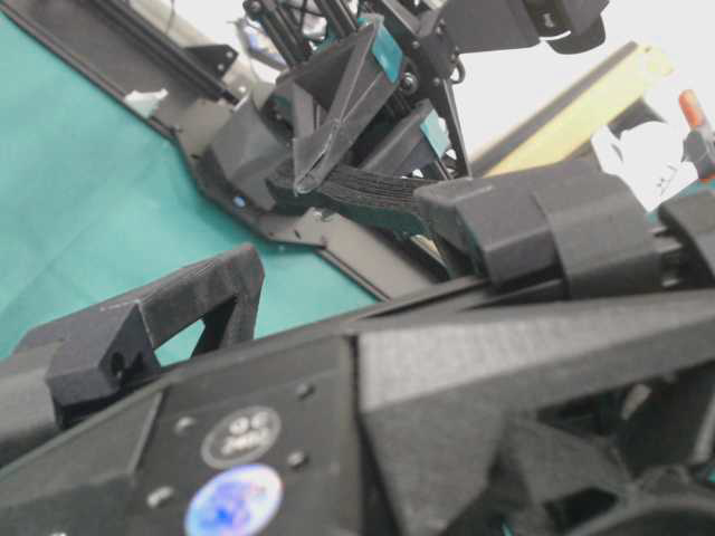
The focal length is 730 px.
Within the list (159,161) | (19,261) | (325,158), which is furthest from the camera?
(159,161)

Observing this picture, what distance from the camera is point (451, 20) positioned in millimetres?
400

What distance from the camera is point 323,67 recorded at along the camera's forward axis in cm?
36.1

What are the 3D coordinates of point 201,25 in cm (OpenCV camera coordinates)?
(-20.2, -34.0, 97.0)

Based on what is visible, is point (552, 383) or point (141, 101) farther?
point (141, 101)

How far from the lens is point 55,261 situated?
562 mm

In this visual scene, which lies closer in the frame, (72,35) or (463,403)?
(463,403)

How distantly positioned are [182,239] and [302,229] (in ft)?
0.59

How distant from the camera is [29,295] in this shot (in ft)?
1.73

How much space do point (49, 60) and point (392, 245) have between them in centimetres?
47.1

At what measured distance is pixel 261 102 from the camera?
81.0 cm

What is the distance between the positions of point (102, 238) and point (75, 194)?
0.04 m

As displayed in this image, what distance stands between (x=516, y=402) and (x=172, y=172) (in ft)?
2.29

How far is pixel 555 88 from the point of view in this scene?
149.2cm

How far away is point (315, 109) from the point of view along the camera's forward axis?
360mm

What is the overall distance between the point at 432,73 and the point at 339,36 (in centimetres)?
5.6

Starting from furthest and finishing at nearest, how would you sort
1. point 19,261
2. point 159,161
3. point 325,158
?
point 159,161, point 19,261, point 325,158

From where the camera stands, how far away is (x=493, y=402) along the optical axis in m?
0.09

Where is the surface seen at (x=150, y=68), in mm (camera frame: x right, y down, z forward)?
(-228, -237, 818)

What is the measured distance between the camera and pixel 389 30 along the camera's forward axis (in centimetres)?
37.3

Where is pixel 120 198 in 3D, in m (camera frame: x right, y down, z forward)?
(-0.211, -0.074, 0.660)

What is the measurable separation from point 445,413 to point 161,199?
65.3 centimetres
